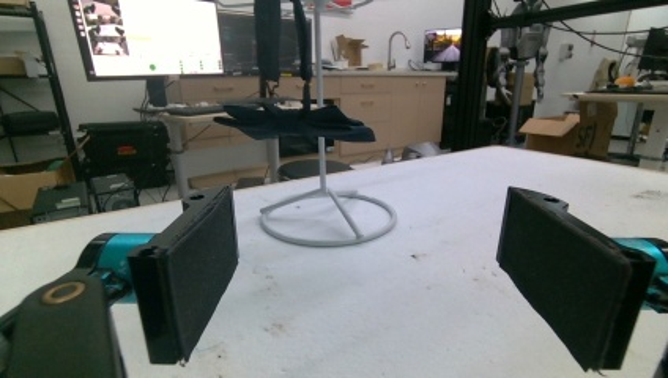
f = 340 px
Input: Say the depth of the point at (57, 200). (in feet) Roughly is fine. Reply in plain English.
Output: 4 feet.
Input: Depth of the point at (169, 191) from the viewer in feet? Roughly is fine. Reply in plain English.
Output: 8 feet, roughly.
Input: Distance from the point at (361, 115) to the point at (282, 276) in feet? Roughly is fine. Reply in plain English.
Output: 10 feet or so.
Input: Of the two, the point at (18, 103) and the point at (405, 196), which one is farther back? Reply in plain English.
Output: The point at (18, 103) sits farther back.
